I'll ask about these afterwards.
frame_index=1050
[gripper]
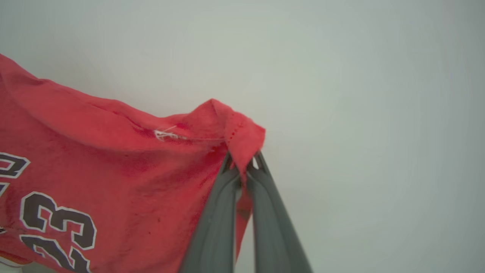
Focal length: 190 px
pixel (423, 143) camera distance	10.6 in
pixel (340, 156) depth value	10.4 in
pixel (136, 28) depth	10.3 in
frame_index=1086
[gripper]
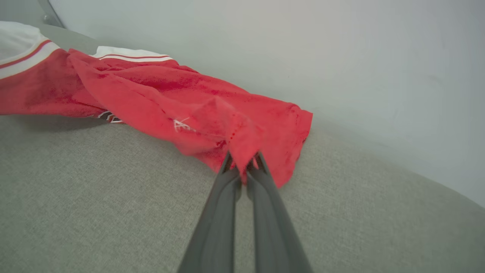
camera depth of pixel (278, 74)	16.9 in
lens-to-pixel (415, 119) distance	14.1 in
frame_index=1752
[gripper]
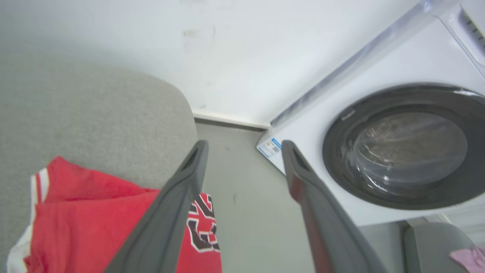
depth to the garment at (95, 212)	6.7 in
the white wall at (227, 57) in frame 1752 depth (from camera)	20.6 in
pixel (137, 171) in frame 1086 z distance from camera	8.1 in
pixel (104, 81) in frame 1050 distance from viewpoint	11.2 in
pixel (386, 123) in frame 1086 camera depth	15.4 in
